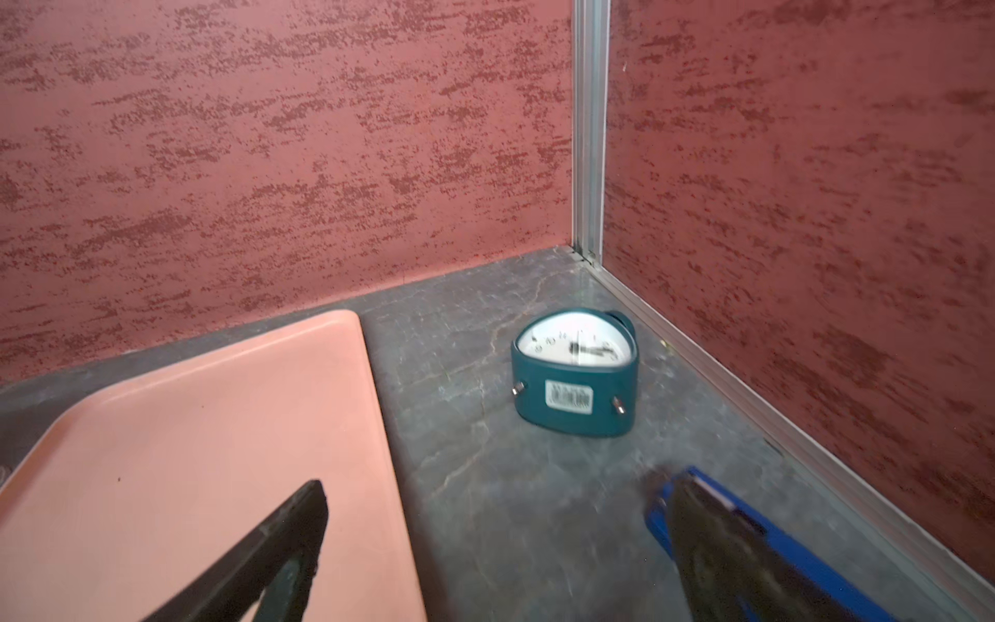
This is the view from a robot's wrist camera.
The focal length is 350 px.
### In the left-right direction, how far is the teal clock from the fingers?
6.0cm to the right

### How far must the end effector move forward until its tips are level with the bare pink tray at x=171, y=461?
13.2cm

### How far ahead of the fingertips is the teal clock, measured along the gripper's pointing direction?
13.6cm

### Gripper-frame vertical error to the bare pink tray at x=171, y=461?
13.9cm down

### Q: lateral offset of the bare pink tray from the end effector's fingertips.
24.7cm to the left

